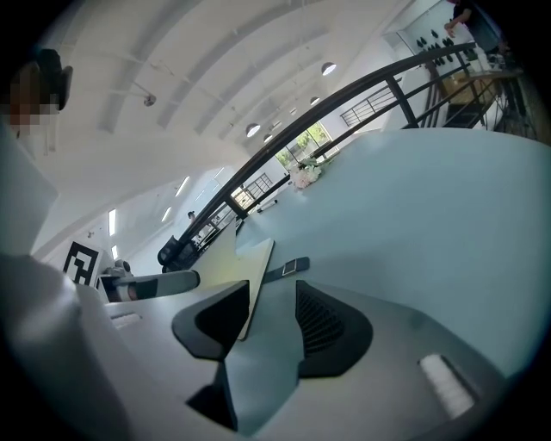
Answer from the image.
Camera-to-spot at column 268, row 278 range?
(A) 0.444m
(B) 2.075m
(C) 0.206m
(D) 0.960m
C
What's the camera's distance to the spot at column 285, row 249?
(A) 0.425m
(B) 0.246m
B
From where this photo was taken, how far away is the spot at column 355, row 288?
(A) 0.152m
(B) 0.103m
B
Depth of the spot at column 261, row 159 from the viewer?
(A) 0.735m
(B) 0.416m
A
How far off is the spot at column 182, row 254 from whoever took this picture?
(A) 2.063m
(B) 1.067m
(C) 3.992m
B
Report the depth difference of the spot at column 214, row 141 with respect to the spot at column 204, row 106.
(A) 7.036m
(B) 14.100m
(C) 3.511m
(D) 1.752m
D
Estimate how far the spot at column 182, row 254 lies from the spot at column 204, row 106 in the physical scene.
(A) 1.072m
(B) 0.549m
(C) 4.081m
(D) 2.091m
C
